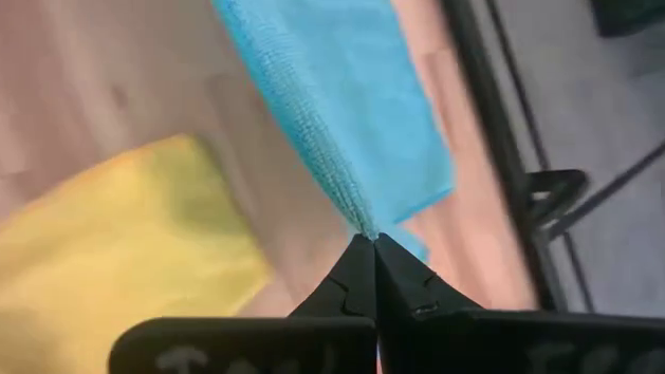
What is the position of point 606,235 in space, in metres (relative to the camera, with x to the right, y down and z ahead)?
(1.571, 0.276, 1.938)

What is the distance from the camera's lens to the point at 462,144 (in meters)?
0.339

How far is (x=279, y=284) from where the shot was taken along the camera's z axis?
0.248 metres

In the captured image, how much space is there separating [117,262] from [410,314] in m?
0.192

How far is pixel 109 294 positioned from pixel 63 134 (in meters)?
0.097

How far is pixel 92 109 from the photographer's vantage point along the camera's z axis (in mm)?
206

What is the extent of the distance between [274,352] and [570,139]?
226.4 cm

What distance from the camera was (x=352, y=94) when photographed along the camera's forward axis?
23.5 centimetres

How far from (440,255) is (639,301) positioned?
252.8 cm

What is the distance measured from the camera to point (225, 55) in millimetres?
243

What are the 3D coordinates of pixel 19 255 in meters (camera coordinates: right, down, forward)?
(-0.163, 0.036, 0.177)

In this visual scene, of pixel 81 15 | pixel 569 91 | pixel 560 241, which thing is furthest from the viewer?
pixel 569 91

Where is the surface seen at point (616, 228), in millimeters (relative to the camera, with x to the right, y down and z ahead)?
(1678, 246, 1993)

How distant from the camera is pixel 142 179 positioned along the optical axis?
8.02 inches

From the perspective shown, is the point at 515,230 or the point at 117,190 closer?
the point at 117,190

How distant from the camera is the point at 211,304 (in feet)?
0.701

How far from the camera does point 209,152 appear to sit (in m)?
0.234

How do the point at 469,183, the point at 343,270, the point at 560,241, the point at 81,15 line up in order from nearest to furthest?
the point at 343,270 → the point at 81,15 → the point at 469,183 → the point at 560,241

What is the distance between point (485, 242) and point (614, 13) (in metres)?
2.475

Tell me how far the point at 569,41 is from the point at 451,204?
86.46 inches

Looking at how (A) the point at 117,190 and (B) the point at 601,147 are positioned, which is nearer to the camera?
(A) the point at 117,190

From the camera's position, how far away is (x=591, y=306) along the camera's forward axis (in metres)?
1.823

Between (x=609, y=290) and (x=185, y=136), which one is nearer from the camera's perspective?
(x=185, y=136)
